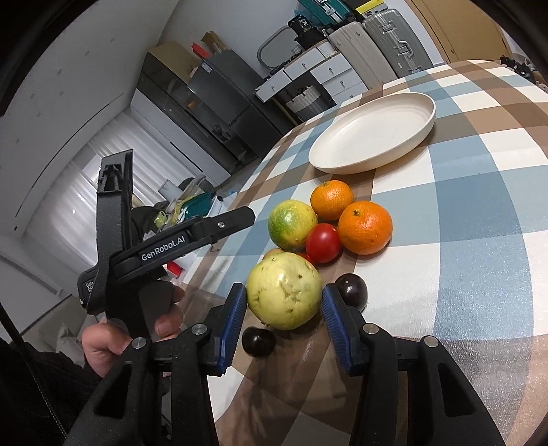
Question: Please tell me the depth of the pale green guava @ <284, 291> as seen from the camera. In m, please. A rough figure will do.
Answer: The camera is 0.10 m from the pale green guava @ <284, 291>.

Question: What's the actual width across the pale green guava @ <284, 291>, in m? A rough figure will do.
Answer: Just about 0.04 m.

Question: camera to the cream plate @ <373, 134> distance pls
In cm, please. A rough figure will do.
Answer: About 25 cm.

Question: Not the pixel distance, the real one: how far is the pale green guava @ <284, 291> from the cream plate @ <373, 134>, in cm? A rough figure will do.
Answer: roughly 26 cm

